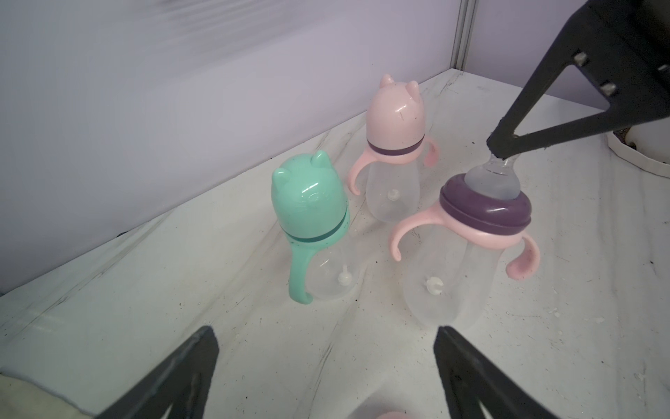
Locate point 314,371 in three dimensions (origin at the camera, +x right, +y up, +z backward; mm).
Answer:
(-16, -170, -259)

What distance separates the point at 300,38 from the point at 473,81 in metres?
0.453

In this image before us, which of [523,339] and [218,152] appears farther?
[218,152]

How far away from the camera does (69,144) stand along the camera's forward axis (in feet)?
1.245

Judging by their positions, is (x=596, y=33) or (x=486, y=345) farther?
(x=486, y=345)

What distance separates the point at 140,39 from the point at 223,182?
0.265 m

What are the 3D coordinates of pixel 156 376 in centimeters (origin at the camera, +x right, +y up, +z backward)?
(-5.0, -4.6, -6.8)

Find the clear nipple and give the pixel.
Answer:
[492, 177]

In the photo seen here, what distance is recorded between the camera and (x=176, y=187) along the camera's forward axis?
0.500 m

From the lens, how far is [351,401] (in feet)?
0.777

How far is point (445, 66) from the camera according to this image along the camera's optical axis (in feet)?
2.339

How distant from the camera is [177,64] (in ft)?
1.295

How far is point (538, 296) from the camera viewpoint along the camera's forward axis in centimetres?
27.0

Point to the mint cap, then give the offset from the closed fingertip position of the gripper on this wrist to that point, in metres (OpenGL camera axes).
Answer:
(307,203), offset (-0.017, 0.053, -0.094)

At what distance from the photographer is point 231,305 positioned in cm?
32.7

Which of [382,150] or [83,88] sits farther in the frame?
[83,88]

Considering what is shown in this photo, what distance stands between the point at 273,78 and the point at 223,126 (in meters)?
0.137

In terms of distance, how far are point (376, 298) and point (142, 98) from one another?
476mm

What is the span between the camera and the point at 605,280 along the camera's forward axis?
268 millimetres
